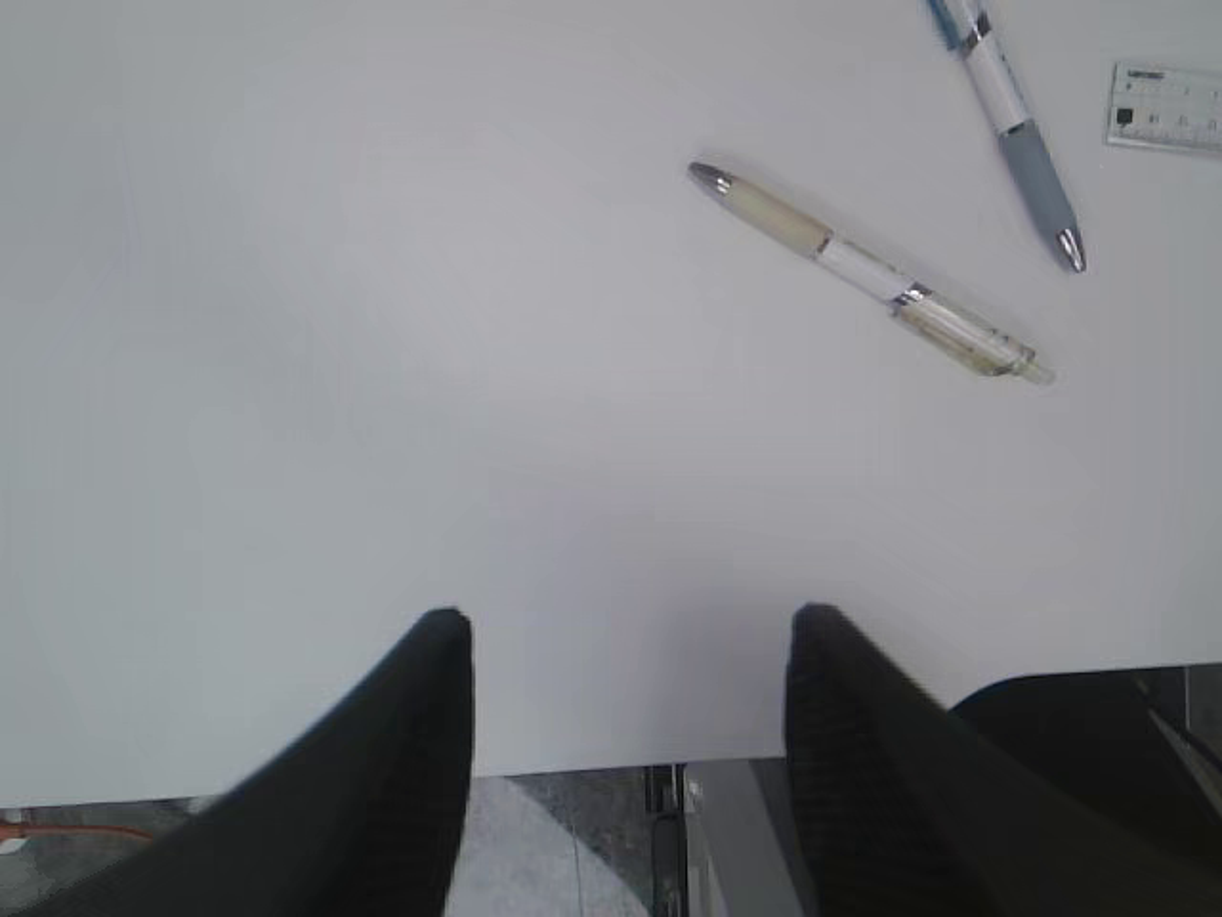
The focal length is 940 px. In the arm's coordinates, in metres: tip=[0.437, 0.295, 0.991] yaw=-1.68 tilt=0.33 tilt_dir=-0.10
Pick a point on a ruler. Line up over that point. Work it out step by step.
Ruler: at (1165, 106)
Going straight down, the gripper lands at: (623, 494)
Error right in the image ≈ 0.191 m
Error up in the image ≈ 0.140 m
Image right, in the arm's axes = (cos(yaw), sin(yaw)) = (cos(-1.68), sin(-1.68)) = (-0.109, -0.994)
Image up, in the arm's axes = (-sin(yaw), cos(yaw)) = (0.994, -0.109)
Move = error right × image right + error up × image up = 0.191 × (-0.109, -0.994) + 0.140 × (0.994, -0.109) = (0.118, -0.205) m
Target = tip + move = (0.437, 0.295) + (0.118, -0.205) = (0.555, 0.090) m
Length of the move = √(0.118² + (-0.205)²) = 0.237 m
Lined up already (within 0.02 m)? 0.237 ≥ 0.02, so no
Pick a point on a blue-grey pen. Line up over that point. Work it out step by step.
Blue-grey pen: at (1003, 113)
Going straight down, the gripper lands at: (623, 494)
Error right in the image ≈ 0.131 m
Error up in the image ≈ 0.135 m
Image right, in the arm's axes = (cos(yaw), sin(yaw)) = (cos(-1.68), sin(-1.68)) = (-0.109, -0.994)
Image up, in the arm's axes = (-sin(yaw), cos(yaw)) = (0.994, -0.109)
Move = error right × image right + error up × image up = 0.131 × (-0.109, -0.994) + 0.135 × (0.994, -0.109) = (0.120, -0.145) m
Target = tip + move = (0.437, 0.295) + (0.120, -0.145) = (0.557, 0.150) m
Length of the move = √(0.120² + (-0.145)²) = 0.188 m
Lined up already (within 0.02 m)? 0.188 ≥ 0.02, so no
